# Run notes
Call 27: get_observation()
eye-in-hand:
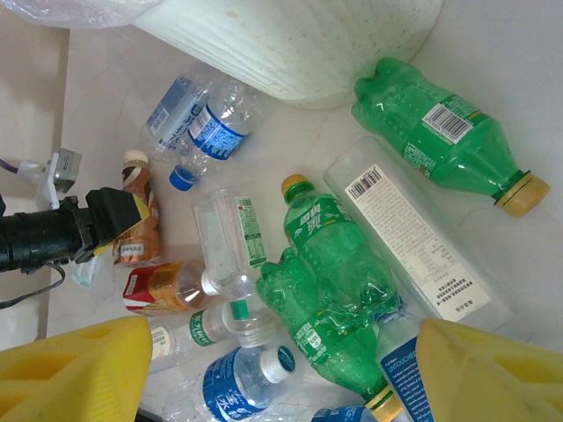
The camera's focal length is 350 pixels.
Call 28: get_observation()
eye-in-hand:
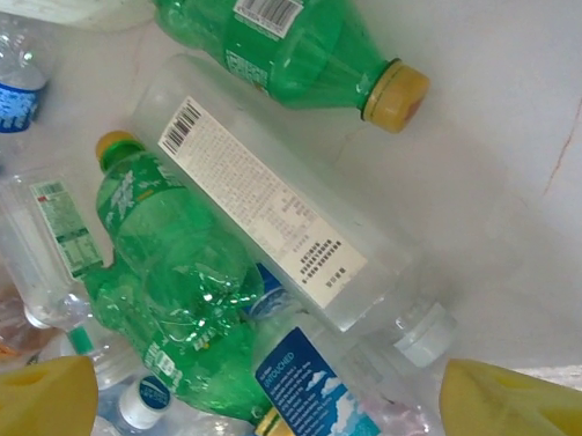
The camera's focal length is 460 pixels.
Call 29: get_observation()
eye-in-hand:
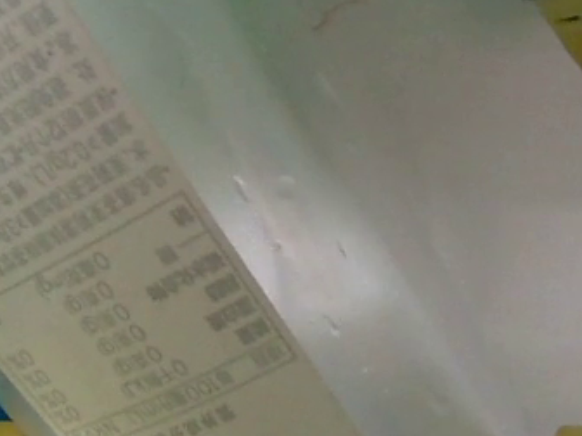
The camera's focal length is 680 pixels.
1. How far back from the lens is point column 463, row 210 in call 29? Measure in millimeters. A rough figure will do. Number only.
130
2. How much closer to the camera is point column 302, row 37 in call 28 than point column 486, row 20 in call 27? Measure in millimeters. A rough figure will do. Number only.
82
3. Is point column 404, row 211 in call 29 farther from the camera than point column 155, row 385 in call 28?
Nope.
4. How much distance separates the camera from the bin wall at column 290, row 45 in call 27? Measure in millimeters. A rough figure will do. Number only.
235
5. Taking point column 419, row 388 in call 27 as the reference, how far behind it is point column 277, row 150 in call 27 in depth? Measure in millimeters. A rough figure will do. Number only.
156
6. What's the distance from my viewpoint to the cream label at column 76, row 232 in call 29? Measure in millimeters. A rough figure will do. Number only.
70
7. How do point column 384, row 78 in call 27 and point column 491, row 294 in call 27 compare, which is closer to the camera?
point column 491, row 294 in call 27
